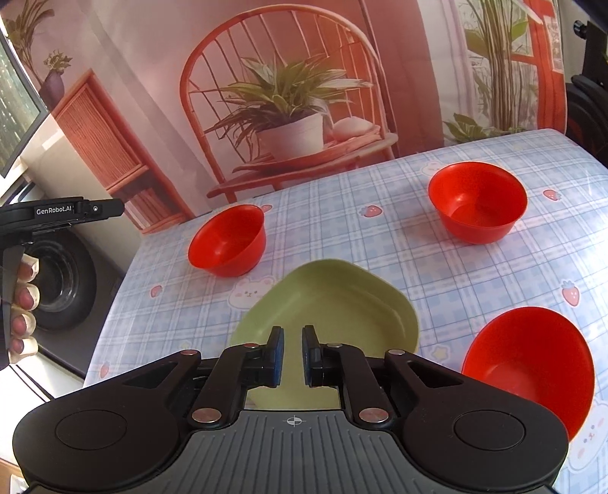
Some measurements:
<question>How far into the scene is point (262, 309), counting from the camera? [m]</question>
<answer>0.284 m</answer>
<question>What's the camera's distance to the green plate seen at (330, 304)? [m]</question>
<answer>0.286 m</answer>
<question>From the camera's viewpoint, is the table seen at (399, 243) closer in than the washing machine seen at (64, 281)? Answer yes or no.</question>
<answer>yes</answer>
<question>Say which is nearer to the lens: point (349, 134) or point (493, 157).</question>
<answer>point (493, 157)</answer>
